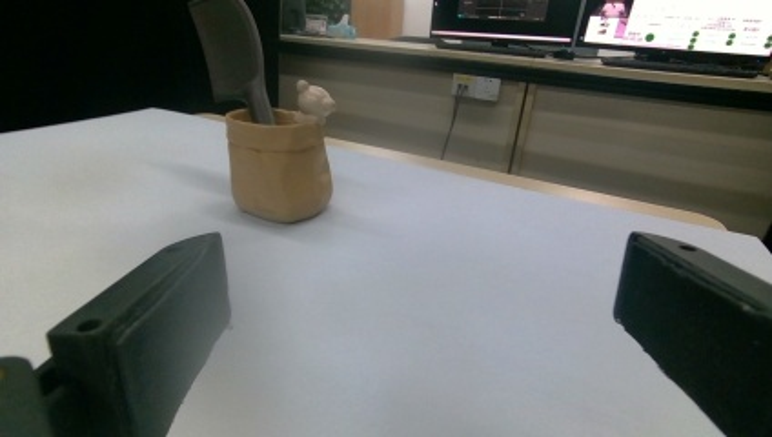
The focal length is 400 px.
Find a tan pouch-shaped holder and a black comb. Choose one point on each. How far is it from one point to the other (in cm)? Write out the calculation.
Tan pouch-shaped holder: at (277, 168), depth ≈ 29.7 cm
Black comb: at (230, 51), depth ≈ 34.2 cm
Offset in the image plane ≈ 12.0 cm
Depth offset = 34.2 − 29.7 = 4.5 cm
Straight-line distance = √(offset in the image plane² + depth offset²) = √(12.0² + 4.5²) = 12.8 cm
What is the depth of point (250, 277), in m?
0.250
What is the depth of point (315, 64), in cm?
173.7
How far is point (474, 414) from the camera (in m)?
0.171
